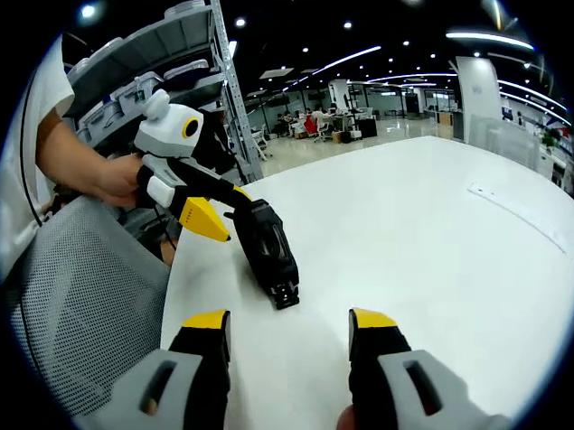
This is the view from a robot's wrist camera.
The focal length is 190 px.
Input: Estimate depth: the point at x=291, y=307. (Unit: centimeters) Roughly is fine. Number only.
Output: 18
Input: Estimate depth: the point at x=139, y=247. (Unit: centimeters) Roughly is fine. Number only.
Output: 25
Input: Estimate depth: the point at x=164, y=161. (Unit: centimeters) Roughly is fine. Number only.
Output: 18
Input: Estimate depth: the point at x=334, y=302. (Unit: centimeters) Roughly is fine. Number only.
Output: 17
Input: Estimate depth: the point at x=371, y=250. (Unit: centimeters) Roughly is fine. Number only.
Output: 22
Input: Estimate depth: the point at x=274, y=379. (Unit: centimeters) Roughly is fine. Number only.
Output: 11
